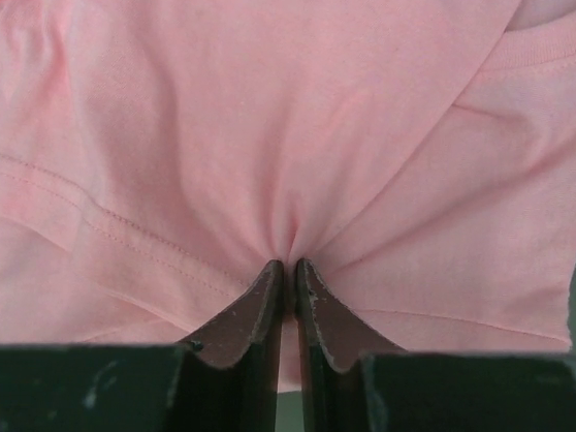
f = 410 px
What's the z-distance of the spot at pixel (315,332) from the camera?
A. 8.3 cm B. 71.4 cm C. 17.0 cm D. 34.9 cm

A

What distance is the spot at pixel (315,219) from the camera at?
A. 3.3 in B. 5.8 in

B

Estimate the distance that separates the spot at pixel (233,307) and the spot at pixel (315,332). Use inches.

0.9 in

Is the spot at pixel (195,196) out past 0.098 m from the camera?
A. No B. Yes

B

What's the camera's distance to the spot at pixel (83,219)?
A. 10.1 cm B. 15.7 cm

B

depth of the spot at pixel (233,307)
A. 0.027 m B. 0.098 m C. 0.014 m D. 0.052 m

B

